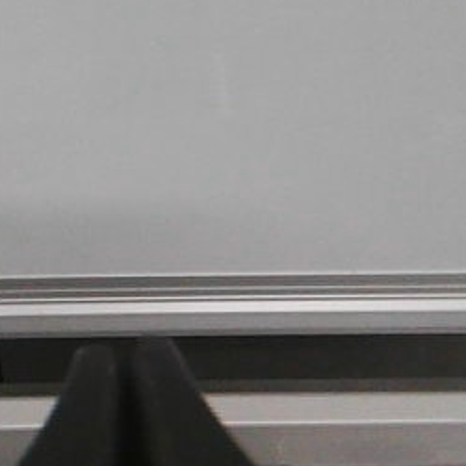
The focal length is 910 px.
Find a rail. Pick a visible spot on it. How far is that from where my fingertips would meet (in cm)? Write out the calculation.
Where the fingertips would meet: pixel (133, 411), depth ~ 11.7 cm
Rail: pixel (270, 303), depth ~ 26.3 cm
Ahead = object depth - fingertip depth = 26.3 - 11.7 = 14.6 cm
Right of the fingertips ~ 4.0 cm
Down from the fingertips ~ 0.8 cm
Distance = sqrt(ahead**2 + right**2 + down**2) = sqrt(14.6**2 + 4.0**2 + 0.8**2) = 15.2 cm
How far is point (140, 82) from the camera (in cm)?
23.1
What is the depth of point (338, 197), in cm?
24.7
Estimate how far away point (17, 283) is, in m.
0.261
